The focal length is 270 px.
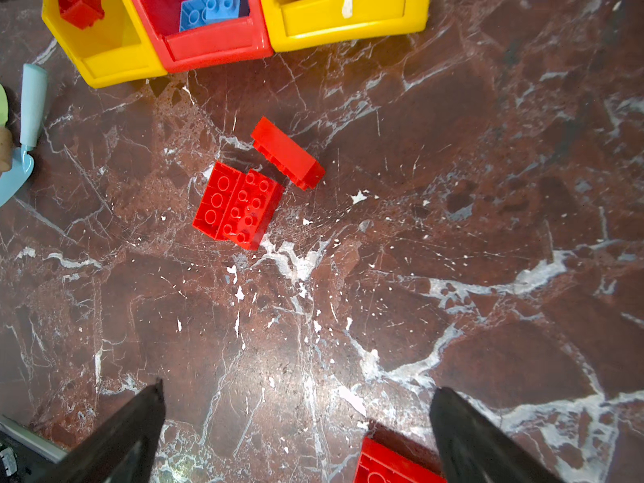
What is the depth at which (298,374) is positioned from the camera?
242mm

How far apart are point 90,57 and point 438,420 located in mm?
425

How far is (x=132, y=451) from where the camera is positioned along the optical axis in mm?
73

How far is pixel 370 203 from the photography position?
0.765 ft

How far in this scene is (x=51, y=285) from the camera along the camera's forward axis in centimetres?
34.0

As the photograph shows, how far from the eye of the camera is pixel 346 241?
23.7cm

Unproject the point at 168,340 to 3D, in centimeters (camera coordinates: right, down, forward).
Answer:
(-17.0, 10.2, 28.2)

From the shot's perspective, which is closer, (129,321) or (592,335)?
(592,335)

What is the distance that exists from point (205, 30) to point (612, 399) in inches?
15.44

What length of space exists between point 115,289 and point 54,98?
289mm

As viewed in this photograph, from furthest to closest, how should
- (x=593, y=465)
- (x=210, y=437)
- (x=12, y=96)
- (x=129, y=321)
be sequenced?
1. (x=12, y=96)
2. (x=129, y=321)
3. (x=210, y=437)
4. (x=593, y=465)

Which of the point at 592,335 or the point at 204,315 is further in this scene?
the point at 204,315

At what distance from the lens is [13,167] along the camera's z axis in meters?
0.352

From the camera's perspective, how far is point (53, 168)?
349 mm

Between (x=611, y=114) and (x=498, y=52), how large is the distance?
8.0cm

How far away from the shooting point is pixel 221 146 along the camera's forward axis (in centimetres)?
27.5

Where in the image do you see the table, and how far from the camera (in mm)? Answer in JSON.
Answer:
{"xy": [502, 251], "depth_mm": 208}

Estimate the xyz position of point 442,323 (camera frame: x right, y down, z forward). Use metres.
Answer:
(0.089, 0.058, 0.216)
